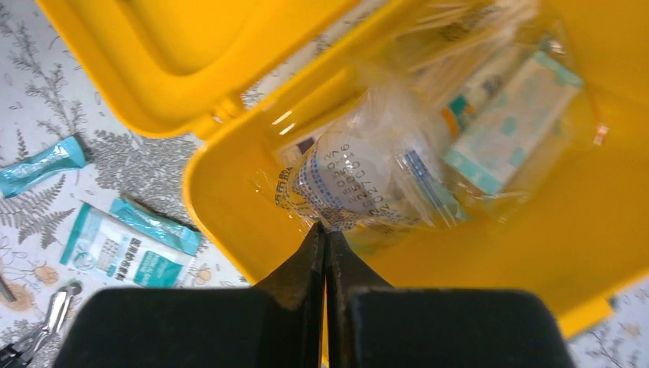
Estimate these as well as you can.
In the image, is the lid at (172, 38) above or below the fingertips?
The lid at (172, 38) appears above the fingertips in the image.
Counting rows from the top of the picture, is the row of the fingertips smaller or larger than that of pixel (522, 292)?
The row number is smaller for the fingertips.
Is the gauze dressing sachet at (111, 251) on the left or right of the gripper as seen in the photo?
Looks like left.
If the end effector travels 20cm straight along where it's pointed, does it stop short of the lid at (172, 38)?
No.
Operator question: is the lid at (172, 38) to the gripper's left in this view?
Yes.
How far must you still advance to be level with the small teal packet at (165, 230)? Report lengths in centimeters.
That'd be 6.2cm.
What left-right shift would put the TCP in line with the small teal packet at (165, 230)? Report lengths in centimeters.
Should be 13.0cm left.
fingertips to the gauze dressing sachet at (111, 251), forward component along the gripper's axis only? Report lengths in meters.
0.053m or so.
